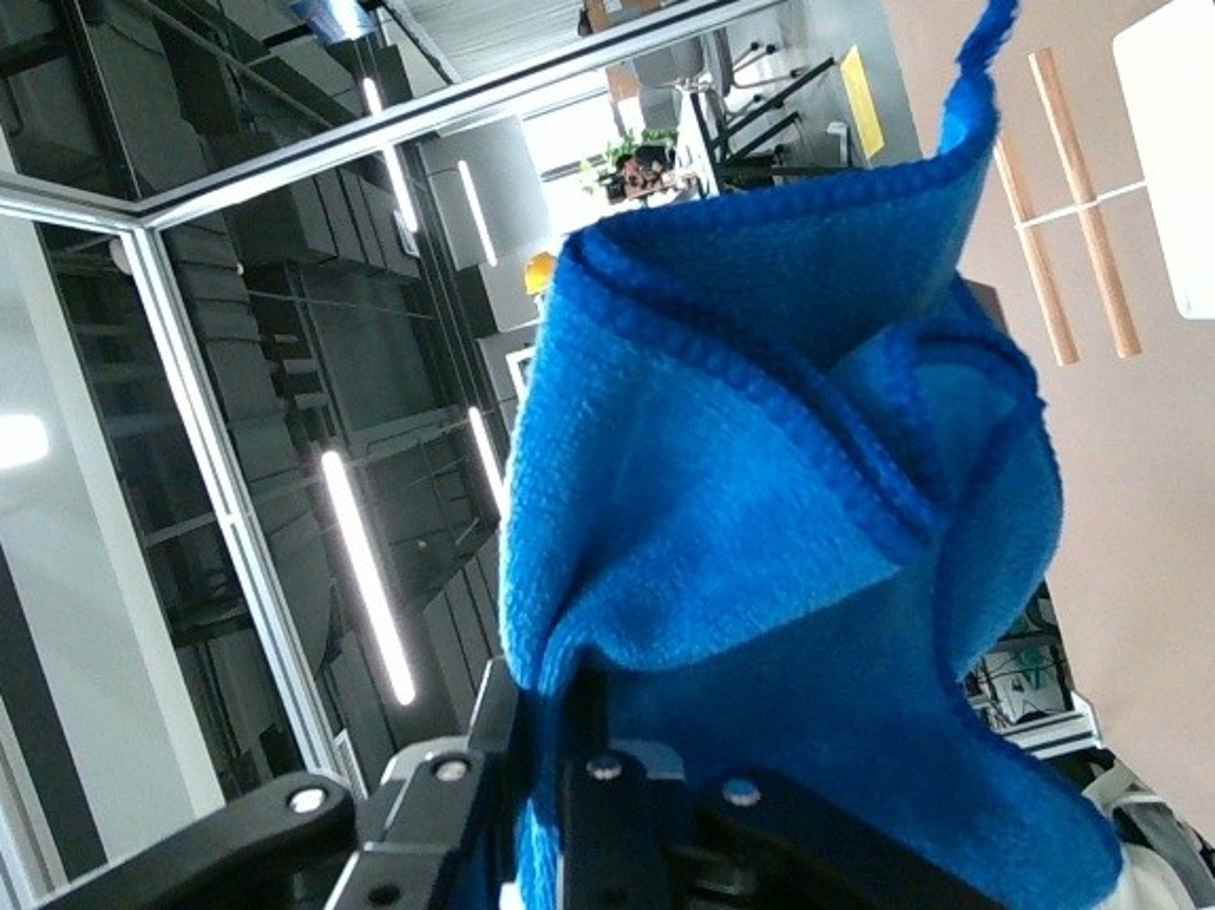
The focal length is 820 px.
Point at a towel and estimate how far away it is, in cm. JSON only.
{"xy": [767, 508], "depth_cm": 12.6}
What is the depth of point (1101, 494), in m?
0.953
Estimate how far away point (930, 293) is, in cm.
13.4
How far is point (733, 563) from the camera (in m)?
0.130
